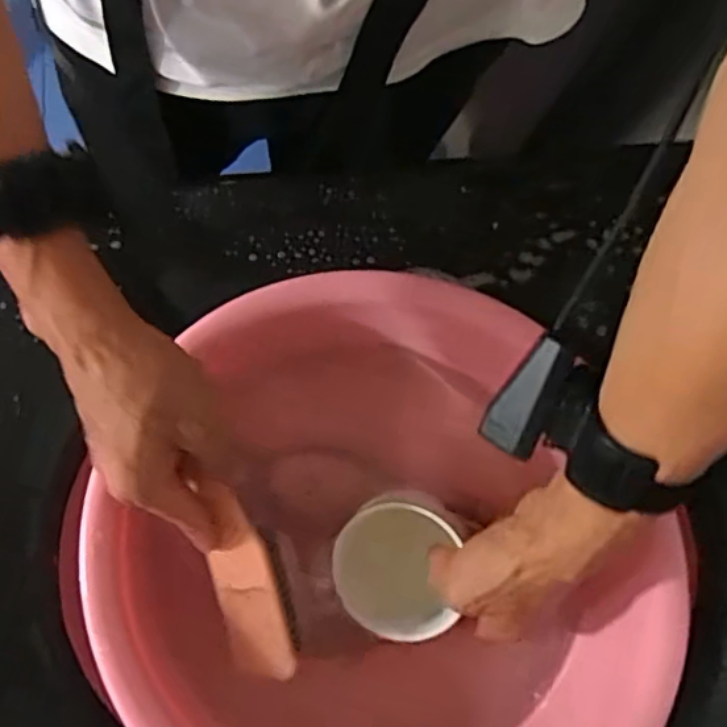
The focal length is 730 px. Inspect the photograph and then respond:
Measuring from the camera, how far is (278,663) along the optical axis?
45.1 cm

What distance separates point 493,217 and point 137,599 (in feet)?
1.13

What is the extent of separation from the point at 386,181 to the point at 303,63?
4.68 inches

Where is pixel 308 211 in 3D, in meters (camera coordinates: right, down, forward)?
(-0.043, -0.105, 0.501)

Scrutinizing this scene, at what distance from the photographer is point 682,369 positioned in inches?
13.41

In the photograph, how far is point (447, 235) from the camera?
20.39 inches

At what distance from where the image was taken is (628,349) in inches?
14.58

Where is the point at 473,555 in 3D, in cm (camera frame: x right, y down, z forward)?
(5.5, 10.9, 45.1)

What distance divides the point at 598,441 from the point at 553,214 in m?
0.20

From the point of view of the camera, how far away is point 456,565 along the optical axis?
1.494 ft

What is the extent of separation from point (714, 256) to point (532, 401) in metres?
0.12

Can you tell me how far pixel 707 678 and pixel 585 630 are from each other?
66 millimetres

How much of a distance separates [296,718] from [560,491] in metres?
0.26

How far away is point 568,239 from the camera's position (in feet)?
1.73

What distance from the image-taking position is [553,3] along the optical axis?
43.6 cm

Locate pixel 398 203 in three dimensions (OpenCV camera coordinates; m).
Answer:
(0.017, -0.111, 0.518)

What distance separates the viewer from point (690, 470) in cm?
36.9

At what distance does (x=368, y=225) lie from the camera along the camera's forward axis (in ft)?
1.67
